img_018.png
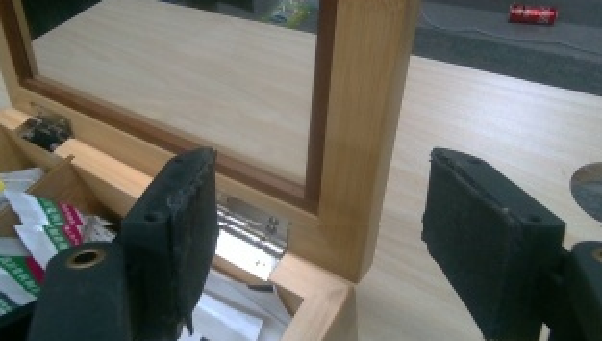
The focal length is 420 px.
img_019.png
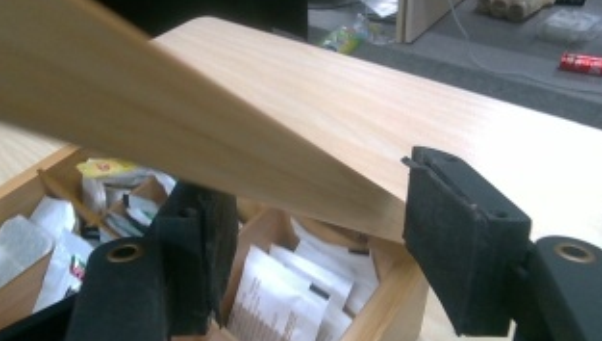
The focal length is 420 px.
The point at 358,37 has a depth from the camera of 175.9 cm.
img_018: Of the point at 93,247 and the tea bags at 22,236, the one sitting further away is the tea bags at 22,236.
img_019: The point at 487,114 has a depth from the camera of 36.8 cm.
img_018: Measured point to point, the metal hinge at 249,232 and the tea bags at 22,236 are 9.8 cm apart.
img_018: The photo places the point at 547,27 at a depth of 141.6 cm.
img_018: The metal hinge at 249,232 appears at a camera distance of 16.0 cm.
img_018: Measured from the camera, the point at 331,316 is 13.6 cm away.
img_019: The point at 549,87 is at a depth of 141.4 cm.
